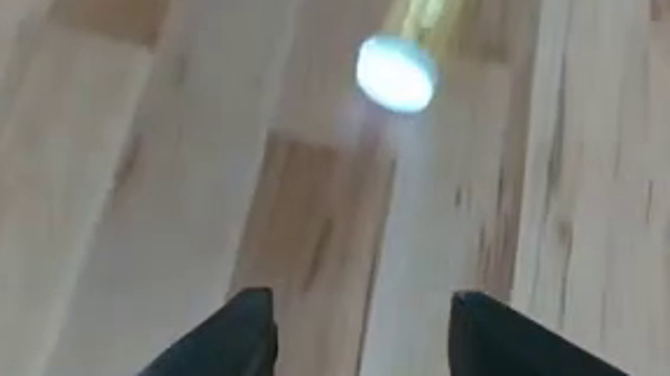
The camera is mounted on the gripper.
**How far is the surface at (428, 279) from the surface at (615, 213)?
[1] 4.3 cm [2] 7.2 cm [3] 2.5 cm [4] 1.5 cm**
[2] 7.2 cm

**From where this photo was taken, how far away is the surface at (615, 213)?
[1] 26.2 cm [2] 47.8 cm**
[1] 26.2 cm

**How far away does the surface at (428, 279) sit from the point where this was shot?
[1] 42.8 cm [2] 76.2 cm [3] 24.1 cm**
[3] 24.1 cm

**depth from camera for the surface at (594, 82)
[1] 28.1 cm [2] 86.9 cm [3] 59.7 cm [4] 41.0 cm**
[1] 28.1 cm

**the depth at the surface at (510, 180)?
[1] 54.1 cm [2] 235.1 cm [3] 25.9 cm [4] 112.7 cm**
[3] 25.9 cm

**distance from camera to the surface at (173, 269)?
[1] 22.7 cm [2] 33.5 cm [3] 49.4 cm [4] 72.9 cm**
[1] 22.7 cm

